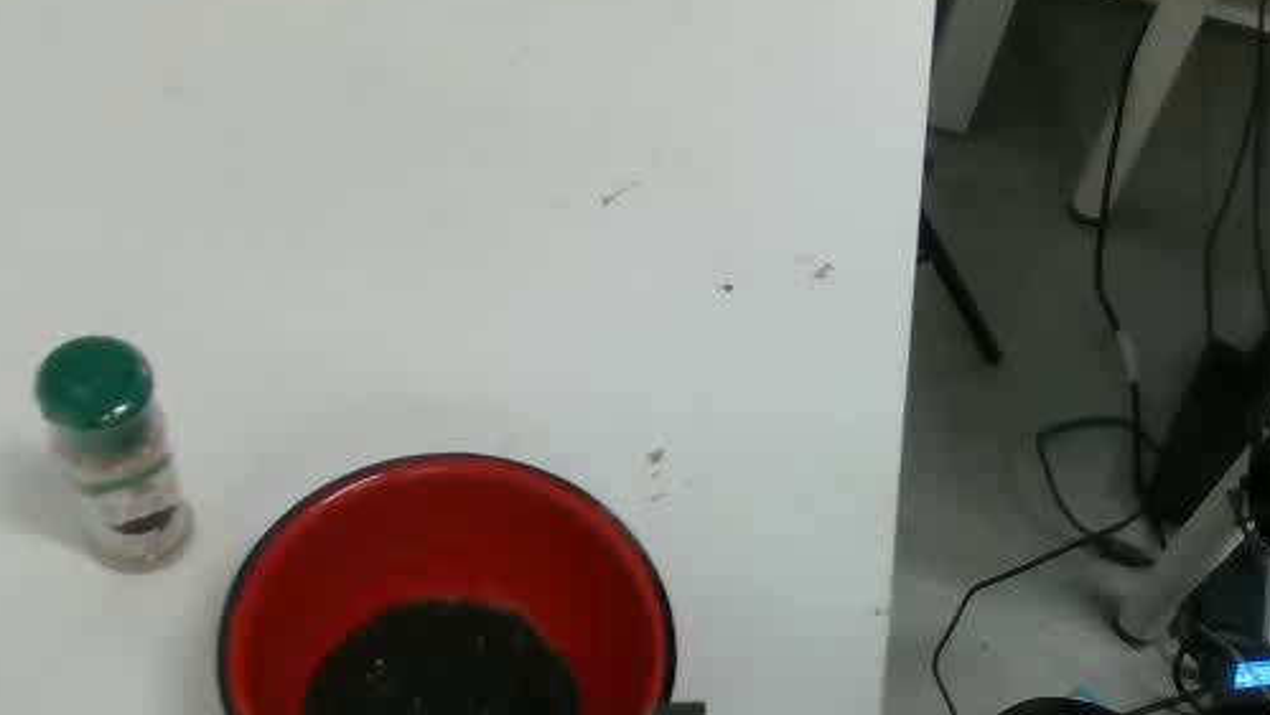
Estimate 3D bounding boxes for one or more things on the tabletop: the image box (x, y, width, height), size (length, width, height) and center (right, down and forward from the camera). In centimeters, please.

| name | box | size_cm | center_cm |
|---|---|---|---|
| spice jar | [36, 336, 155, 234] | [3.5, 3.5, 10.6] | [-17.9, 4.2, 57.7] |

